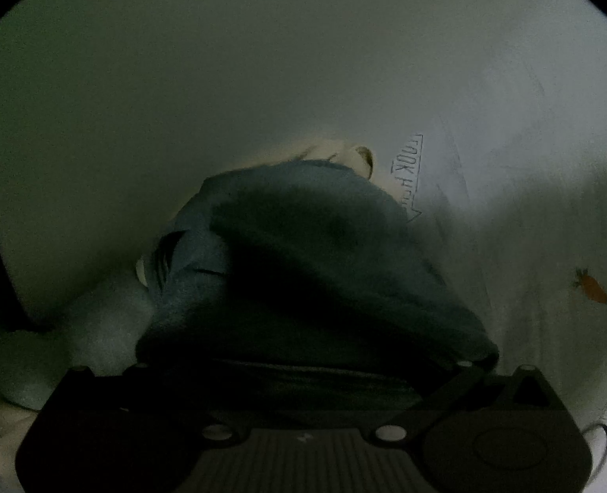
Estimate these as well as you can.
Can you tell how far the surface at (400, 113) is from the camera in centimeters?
25.4
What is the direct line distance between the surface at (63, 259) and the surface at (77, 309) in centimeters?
3.8
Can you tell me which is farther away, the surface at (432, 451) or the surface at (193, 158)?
surface at (193, 158)
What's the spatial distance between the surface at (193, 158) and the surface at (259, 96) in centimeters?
5.1
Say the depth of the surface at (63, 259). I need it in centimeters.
13.7
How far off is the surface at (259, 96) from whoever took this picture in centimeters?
14.9
